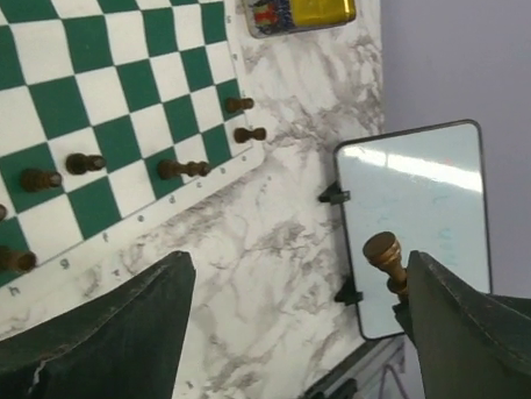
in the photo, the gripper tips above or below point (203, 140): Below.
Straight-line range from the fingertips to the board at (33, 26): 28.2 cm.
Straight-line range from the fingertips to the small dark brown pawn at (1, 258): 23.5 cm.
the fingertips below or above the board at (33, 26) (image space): Below.
